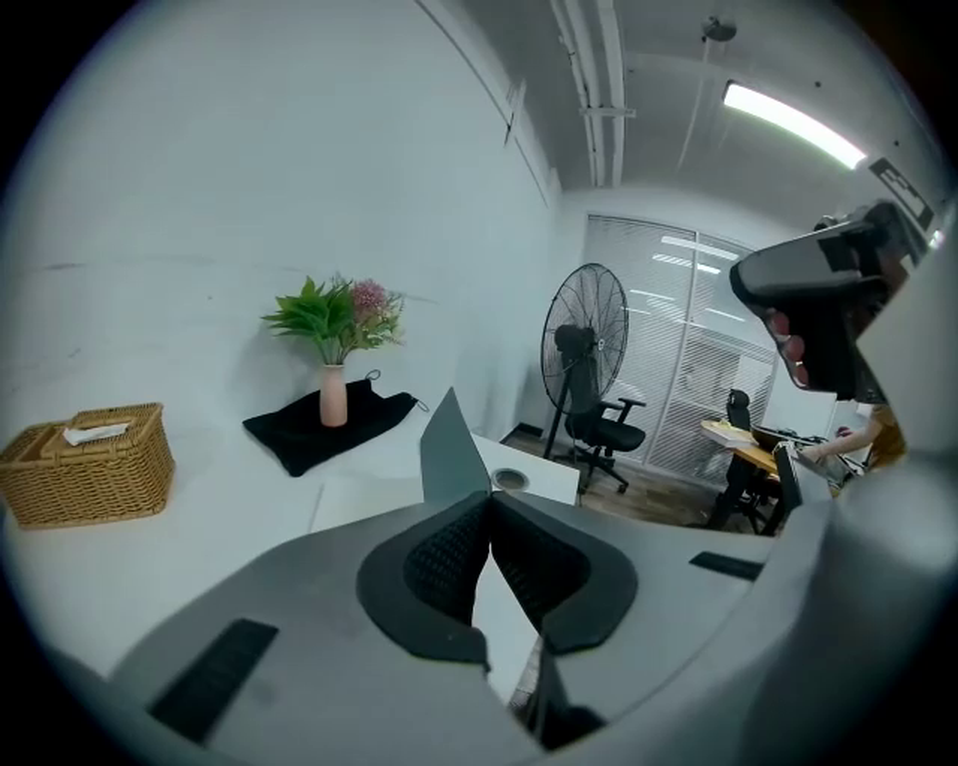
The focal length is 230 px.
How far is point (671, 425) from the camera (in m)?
1.718
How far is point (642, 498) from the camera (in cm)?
139.6
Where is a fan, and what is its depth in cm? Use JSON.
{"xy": [587, 323], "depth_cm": 106.4}
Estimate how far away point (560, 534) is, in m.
0.066
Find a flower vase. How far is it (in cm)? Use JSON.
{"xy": [331, 382], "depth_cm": 39.9}
